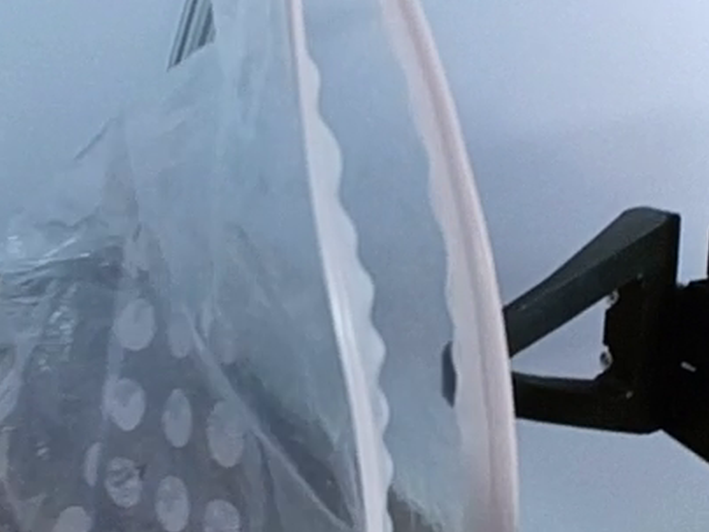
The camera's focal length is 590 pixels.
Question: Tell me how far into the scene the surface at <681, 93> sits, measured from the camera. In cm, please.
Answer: ~36.1cm

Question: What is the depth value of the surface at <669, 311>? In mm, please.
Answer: ~148mm

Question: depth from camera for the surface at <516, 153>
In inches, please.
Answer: ~17.4in

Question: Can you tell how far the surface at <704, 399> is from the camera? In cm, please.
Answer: ~14.2cm

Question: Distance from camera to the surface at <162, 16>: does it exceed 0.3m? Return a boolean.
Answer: true

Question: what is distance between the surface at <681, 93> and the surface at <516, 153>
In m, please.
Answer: ~0.137m

